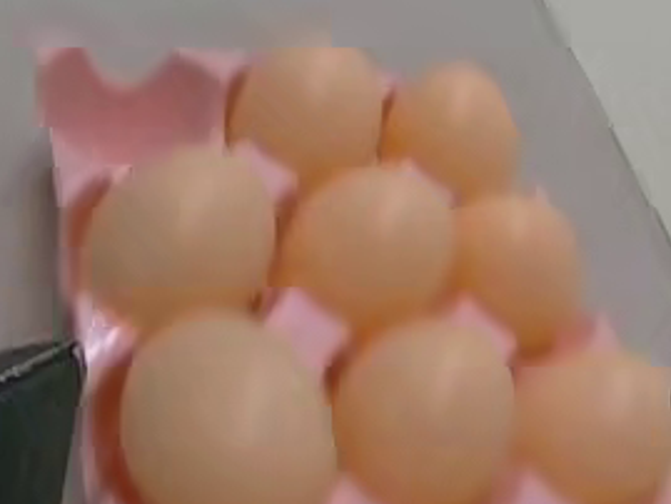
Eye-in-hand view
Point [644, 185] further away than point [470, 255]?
yes
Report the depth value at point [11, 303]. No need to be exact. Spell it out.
twenty-three centimetres
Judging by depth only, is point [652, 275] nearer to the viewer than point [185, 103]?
no
